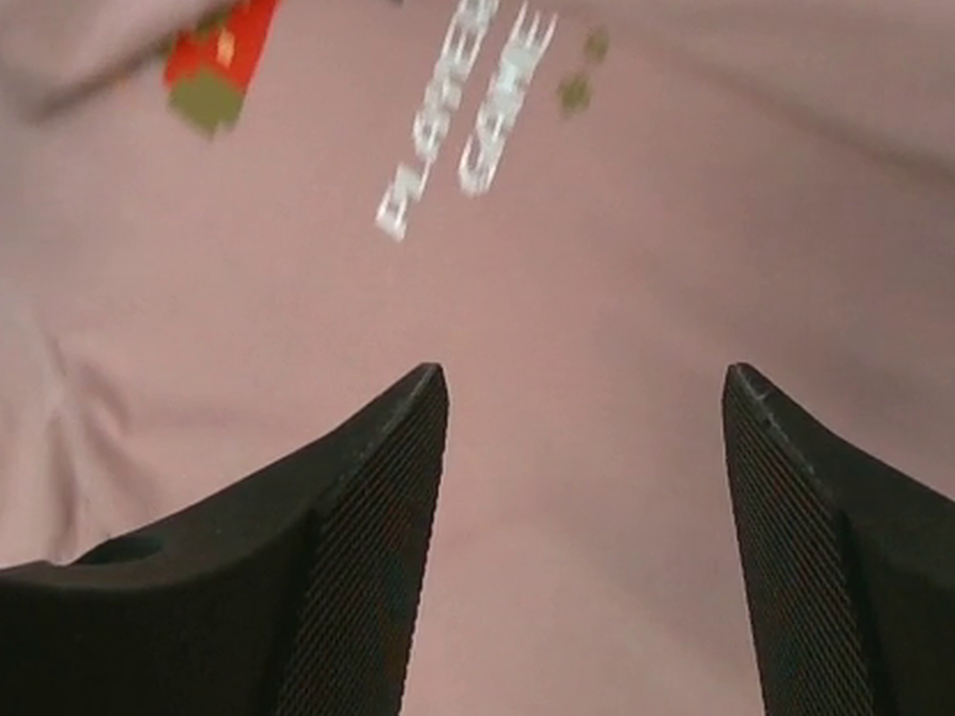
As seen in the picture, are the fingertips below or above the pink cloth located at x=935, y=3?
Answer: In the picture, the fingertips are below the pink cloth located at x=935, y=3.
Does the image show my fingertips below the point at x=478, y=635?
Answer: No.
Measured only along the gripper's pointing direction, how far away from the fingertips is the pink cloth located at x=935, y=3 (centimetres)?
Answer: It's 9.9 centimetres.
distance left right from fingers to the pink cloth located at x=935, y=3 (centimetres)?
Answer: Something like 8.1 centimetres right.
